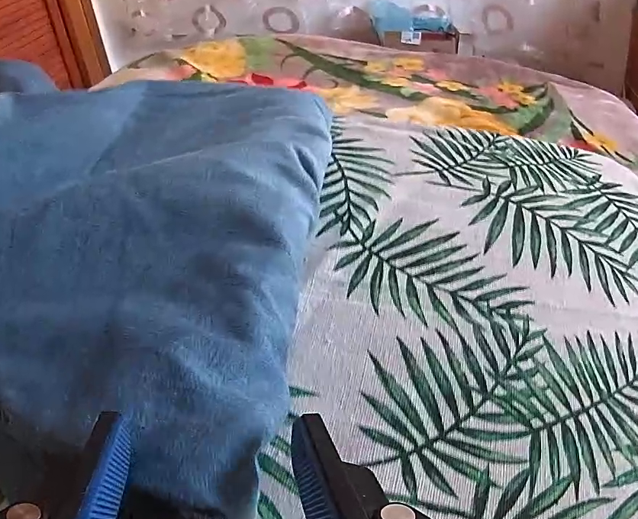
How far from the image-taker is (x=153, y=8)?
6.281 ft

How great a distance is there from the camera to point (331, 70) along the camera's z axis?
1.21 m

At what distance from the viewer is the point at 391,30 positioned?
1737 mm

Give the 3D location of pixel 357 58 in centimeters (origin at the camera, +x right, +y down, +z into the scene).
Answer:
(12.9, -56.5, 128.2)

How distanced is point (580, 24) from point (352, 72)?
1.24m

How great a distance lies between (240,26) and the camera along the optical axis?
1.94m

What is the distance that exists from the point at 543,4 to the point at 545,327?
1.96m

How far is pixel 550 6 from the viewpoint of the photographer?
1620mm

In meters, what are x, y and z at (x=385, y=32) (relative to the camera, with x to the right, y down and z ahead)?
(0.295, -0.887, 1.741)

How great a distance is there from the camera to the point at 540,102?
44.00 inches

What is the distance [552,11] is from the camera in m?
1.63

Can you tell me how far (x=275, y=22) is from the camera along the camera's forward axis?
190.7cm

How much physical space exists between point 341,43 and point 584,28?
115.6 cm

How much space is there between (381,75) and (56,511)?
126.0 cm

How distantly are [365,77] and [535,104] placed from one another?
1.474ft

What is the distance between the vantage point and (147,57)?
4.280 ft

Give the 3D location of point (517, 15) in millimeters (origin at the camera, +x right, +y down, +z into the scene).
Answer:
(870, -1000, 1684)

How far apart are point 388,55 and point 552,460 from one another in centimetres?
134.0
